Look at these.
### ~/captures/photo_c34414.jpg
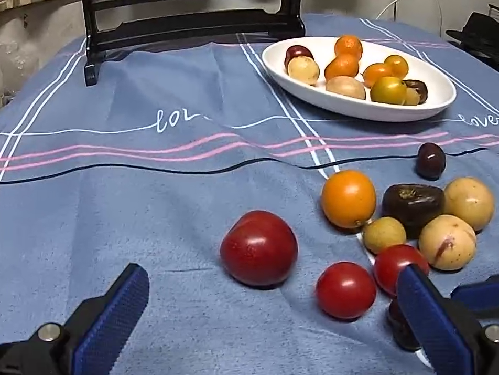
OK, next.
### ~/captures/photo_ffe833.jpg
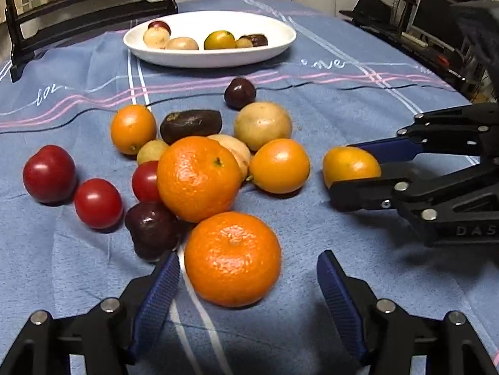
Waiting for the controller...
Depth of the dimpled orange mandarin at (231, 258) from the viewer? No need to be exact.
10 cm
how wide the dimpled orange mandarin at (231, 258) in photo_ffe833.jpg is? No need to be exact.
4 cm
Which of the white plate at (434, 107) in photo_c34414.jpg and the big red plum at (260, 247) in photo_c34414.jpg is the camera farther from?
the white plate
